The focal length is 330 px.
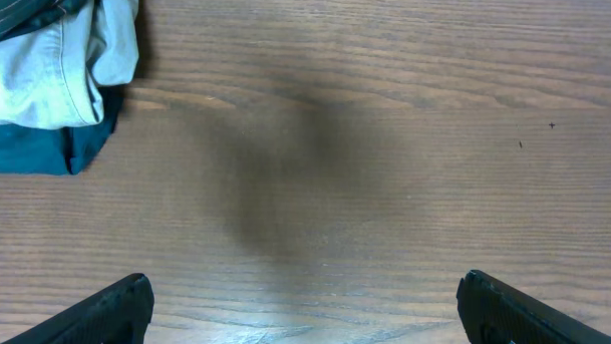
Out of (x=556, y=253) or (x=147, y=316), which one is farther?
(x=556, y=253)

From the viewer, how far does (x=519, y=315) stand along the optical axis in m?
0.07

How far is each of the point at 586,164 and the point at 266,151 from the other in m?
0.28

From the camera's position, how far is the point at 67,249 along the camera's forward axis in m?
0.25

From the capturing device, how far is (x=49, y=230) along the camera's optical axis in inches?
10.07

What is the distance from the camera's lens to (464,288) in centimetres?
9.4

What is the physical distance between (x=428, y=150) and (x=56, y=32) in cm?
30.2

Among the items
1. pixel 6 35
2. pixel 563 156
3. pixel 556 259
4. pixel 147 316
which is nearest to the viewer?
pixel 147 316

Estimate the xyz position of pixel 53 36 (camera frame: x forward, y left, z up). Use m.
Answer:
(0.230, 0.179, 0.096)

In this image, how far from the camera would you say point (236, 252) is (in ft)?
0.84

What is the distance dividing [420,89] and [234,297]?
0.790 feet

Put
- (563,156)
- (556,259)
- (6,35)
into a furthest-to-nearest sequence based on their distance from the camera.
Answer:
(563,156) → (556,259) → (6,35)

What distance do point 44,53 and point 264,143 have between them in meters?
0.17

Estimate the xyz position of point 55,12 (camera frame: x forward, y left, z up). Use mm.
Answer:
(233, 180, 115)

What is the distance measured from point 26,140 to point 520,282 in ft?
1.30

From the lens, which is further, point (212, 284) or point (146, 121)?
point (146, 121)

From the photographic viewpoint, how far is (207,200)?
26.6 cm

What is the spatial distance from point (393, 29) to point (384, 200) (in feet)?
0.56

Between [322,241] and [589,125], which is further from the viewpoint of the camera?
[589,125]

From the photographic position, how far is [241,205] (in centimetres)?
26.6

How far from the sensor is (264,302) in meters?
0.25

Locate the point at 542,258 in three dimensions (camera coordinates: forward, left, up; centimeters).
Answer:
(26.1, -19.2, -7.0)

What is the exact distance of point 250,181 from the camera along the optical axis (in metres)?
0.27
